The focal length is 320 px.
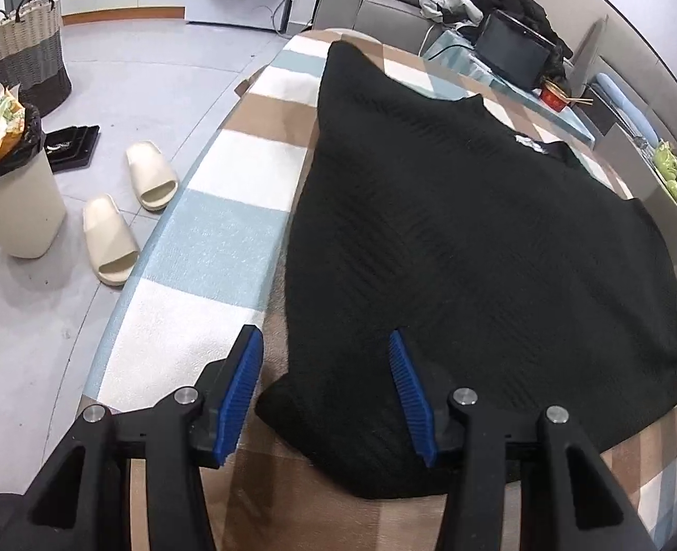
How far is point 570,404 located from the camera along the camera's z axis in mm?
173

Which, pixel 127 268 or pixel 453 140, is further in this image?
pixel 127 268

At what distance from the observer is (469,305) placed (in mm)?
192

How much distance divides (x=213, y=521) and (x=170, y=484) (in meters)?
0.093

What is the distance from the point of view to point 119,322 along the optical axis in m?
0.142

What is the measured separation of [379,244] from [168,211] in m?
0.137

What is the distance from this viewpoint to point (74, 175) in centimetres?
74.3

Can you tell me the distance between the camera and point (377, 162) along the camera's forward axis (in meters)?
0.224

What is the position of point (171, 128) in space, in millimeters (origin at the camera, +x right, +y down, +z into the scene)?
(-587, -511, 948)

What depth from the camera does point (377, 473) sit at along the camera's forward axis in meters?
0.127

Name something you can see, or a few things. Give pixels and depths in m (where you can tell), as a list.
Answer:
- woven basket (27, 46)
- checked cloth (218, 236): 0.188 m
- red bowl (553, 98): 0.902 m
- full waste bin (9, 193)
- black knitted garment (466, 236): 0.221 m
- dark screen (513, 48): 0.778 m

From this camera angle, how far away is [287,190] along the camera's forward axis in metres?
0.222

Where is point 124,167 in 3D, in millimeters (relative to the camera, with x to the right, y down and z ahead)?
(-669, -329, 814)

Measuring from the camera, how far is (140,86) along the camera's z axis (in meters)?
1.041

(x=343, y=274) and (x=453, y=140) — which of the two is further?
(x=453, y=140)

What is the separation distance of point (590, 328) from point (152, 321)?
318 millimetres

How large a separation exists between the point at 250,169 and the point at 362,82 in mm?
154

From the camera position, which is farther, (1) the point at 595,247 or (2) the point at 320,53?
(2) the point at 320,53
